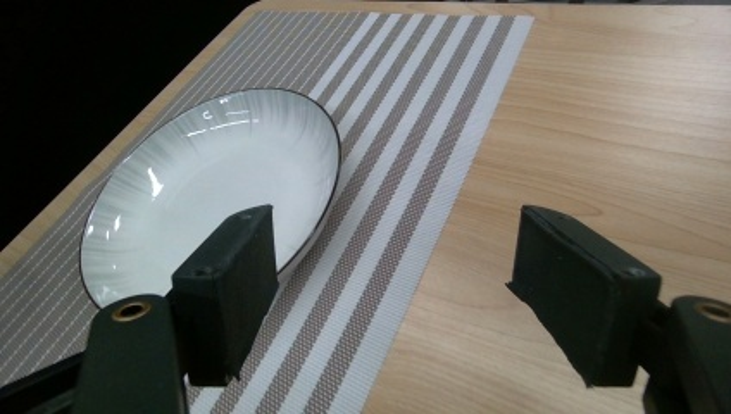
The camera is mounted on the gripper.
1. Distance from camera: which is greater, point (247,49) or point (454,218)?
Point (247,49) is further.
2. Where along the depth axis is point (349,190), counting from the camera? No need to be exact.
It's roughly 0.24 metres from the lens.
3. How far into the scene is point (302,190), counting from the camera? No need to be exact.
I'd estimate 0.25 metres.
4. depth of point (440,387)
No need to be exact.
Estimated at 0.17 metres.
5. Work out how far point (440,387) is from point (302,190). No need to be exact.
Roughly 0.15 metres.
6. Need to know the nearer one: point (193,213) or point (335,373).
Looks like point (335,373).
